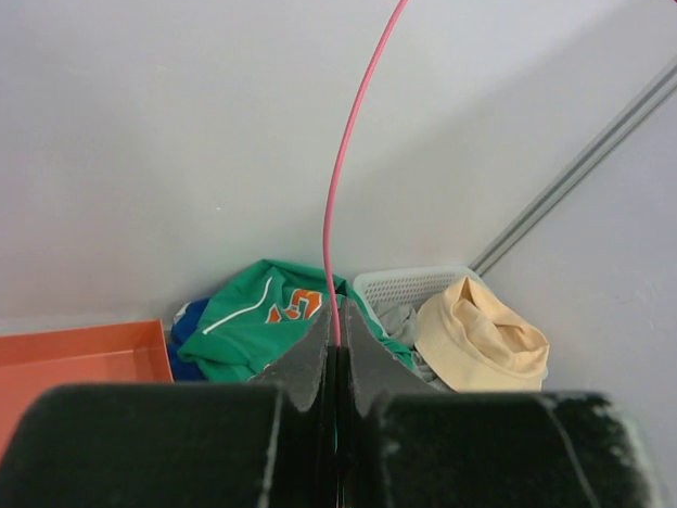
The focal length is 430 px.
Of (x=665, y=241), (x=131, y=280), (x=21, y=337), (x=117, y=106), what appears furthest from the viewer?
(x=665, y=241)

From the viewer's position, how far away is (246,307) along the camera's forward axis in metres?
0.552

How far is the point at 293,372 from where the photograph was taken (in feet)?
0.273

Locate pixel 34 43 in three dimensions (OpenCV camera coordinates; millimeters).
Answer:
(-214, -147, 299)

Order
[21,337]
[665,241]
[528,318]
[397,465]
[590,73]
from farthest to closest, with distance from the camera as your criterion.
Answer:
1. [528,318]
2. [665,241]
3. [590,73]
4. [21,337]
5. [397,465]

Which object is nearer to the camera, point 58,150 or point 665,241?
point 58,150

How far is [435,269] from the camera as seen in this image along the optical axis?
32.03 inches

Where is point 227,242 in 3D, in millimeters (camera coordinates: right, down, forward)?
(-140, -14, 538)

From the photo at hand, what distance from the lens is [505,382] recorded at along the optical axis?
62.6 centimetres

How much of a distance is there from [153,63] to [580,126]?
2.045 feet

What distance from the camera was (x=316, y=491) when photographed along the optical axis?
6.6cm

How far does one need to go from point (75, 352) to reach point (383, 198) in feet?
1.400

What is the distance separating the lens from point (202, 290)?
1.938ft

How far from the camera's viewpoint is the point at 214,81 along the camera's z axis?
37.3cm

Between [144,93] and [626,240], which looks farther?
[626,240]

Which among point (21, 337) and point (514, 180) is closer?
point (21, 337)

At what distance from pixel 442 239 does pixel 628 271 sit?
0.998 feet

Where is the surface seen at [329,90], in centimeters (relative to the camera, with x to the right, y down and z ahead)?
(-0.9, -16.5, 42.9)

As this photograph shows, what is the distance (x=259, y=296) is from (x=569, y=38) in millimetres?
502

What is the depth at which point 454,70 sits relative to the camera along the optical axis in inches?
18.70

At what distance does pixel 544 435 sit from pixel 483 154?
636 millimetres

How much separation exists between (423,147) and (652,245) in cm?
41.9

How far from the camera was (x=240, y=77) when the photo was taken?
380mm
